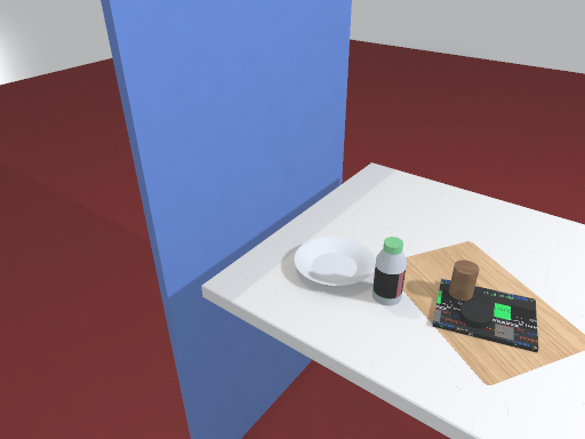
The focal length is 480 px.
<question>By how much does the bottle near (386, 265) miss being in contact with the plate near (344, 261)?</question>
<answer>about 1.5cm</answer>
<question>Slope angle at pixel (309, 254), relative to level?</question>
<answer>about 28 degrees</answer>
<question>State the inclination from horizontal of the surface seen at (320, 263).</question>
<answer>about 1 degree</answer>
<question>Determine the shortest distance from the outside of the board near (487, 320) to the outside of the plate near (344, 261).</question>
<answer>about 11.2cm</answer>
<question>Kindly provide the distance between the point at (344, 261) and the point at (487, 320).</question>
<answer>about 26.4cm</answer>
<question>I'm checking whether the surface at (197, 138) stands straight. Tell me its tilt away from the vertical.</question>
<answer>about 0 degrees</answer>
